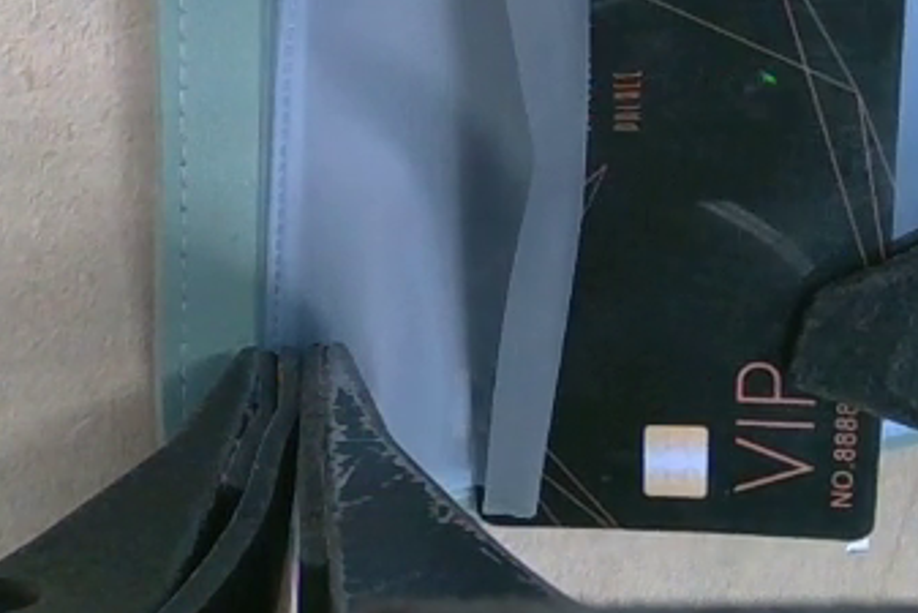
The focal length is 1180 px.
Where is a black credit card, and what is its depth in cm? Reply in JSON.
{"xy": [745, 1], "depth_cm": 14.5}
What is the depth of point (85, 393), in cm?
14.7
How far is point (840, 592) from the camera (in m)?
0.21
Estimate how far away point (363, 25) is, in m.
0.14
